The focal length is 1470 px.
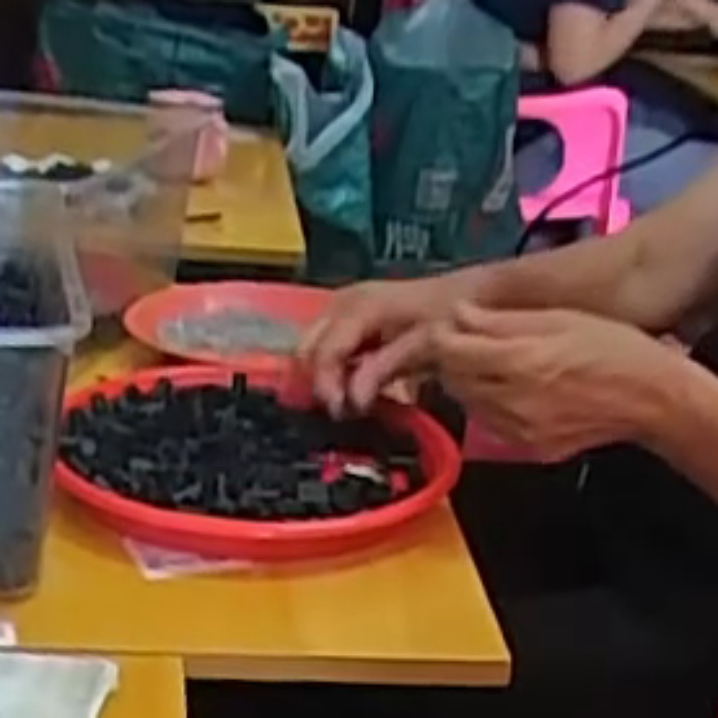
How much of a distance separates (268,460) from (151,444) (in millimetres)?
70

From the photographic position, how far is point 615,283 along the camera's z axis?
3.693 feet

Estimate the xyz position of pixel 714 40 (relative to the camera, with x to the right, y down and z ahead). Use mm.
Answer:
(658, -591, 2844)

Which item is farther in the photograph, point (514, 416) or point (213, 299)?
point (213, 299)

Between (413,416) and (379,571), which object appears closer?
(379,571)

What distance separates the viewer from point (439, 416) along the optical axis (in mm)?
915

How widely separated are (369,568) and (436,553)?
1.60 inches

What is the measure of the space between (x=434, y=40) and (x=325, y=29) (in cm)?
18.6

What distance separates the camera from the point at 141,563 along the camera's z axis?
2.457 ft

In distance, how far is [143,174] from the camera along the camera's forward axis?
1385mm

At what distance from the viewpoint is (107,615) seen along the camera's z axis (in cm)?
74.7

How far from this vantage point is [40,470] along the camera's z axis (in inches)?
26.68

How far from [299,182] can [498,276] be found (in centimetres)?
87.9

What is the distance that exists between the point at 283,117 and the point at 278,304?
0.813 m

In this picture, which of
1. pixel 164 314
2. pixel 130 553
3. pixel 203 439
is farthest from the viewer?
pixel 164 314

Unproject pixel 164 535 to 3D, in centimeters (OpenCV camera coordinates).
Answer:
(-10.0, 9.0, 74.6)

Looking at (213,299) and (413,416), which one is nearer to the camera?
(413,416)

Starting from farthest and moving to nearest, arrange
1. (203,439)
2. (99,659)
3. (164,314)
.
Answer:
(164,314)
(203,439)
(99,659)

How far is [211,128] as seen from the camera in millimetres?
1493

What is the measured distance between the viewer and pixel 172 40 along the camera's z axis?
211.5cm

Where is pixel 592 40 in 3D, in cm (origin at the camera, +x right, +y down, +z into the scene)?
(37.1, -50.8, 242.7)

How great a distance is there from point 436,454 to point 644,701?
0.197 meters

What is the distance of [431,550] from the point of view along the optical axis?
0.789 m
